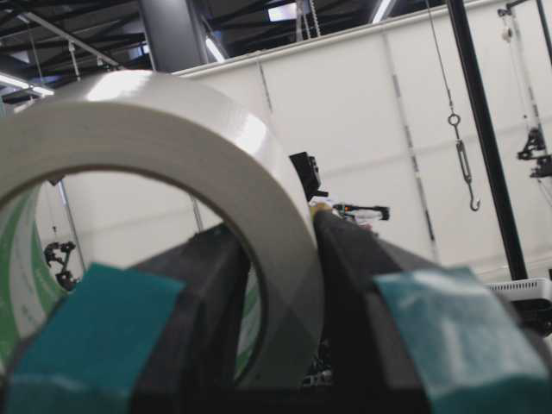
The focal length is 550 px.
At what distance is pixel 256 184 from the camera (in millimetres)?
120

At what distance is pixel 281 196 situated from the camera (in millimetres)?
121

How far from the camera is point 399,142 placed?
133.1 centimetres

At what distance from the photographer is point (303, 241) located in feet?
0.410

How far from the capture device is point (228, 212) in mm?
122
